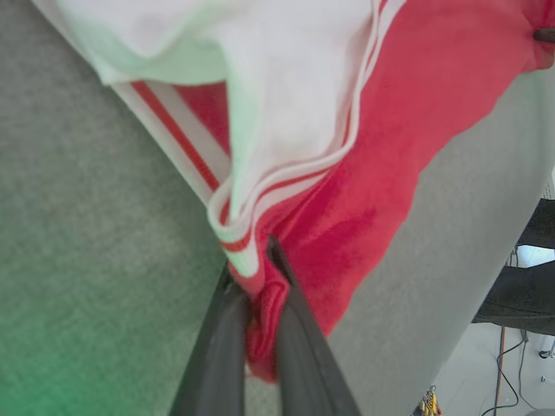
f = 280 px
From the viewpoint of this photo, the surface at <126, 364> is 0.10 m away.
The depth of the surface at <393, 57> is 0.16 m.
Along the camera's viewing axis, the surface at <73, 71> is 0.09 m out.
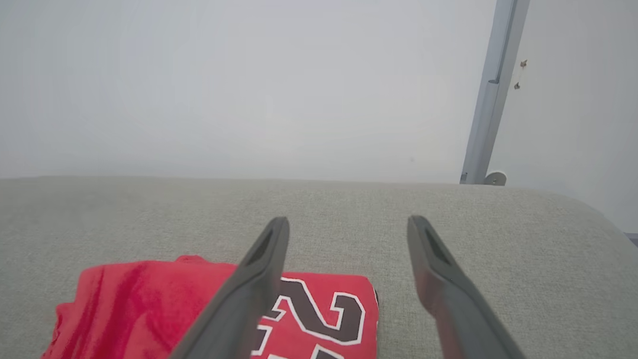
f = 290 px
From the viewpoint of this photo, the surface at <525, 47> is 0.45 m away.
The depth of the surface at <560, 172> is 0.56 m.
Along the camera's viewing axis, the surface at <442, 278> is 0.07 m out.
